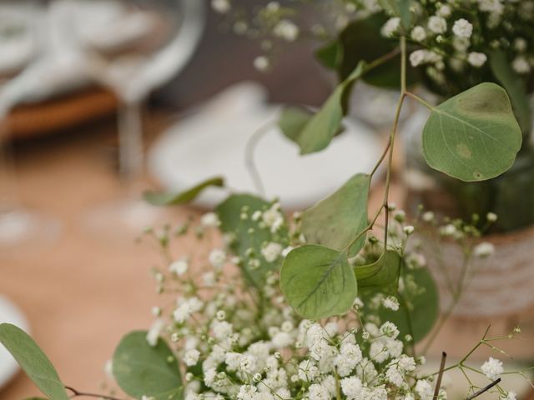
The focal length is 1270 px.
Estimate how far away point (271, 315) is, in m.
0.854
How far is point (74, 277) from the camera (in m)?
1.319
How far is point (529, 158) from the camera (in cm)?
99.8
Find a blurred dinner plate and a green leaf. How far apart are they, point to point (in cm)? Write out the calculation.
Blurred dinner plate: pixel (272, 152), depth ~ 155.8 cm
Green leaf: pixel (472, 134), depth ~ 73.5 cm
Difference across the image ~ 11.4 cm
Depth difference = 155.8 - 73.5 = 82.3 cm
Total distance = sqrt(difference across the image**2 + depth difference**2) = sqrt(11.4**2 + 82.3**2) = 83.1 cm
